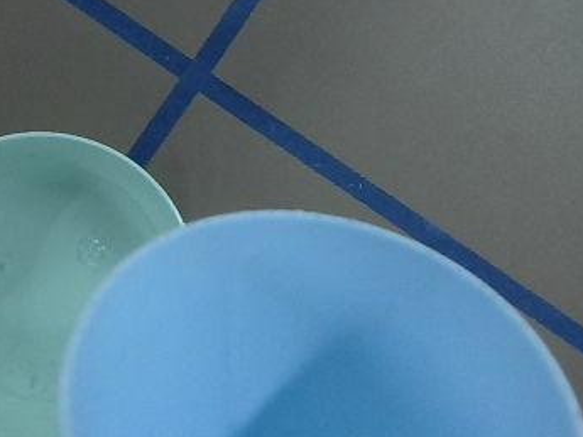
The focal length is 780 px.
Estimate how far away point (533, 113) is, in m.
0.35
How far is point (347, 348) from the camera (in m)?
0.15
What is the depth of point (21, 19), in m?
0.35
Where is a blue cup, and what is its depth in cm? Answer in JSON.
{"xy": [283, 373], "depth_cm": 15.6}
